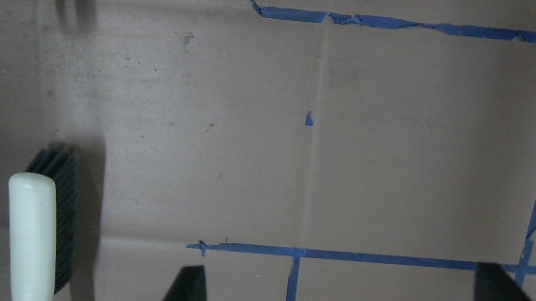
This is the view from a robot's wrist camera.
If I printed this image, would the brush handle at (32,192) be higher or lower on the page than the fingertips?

higher

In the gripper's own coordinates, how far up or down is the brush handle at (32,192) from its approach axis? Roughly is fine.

3 centimeters down

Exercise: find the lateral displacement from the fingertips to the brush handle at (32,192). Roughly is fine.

24 centimeters left

